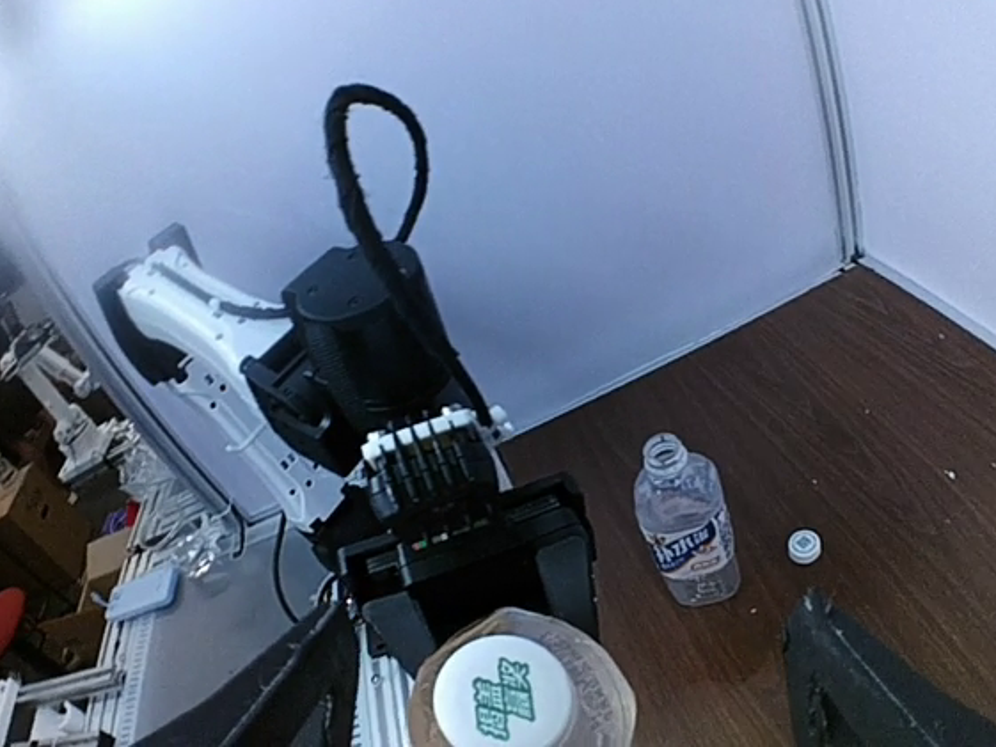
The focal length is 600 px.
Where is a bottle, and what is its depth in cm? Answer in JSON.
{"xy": [679, 494], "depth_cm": 41.3}
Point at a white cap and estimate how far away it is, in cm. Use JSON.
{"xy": [505, 692], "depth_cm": 10.0}
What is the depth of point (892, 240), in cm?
75.3
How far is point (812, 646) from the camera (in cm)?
8.1
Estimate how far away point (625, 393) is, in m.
0.76
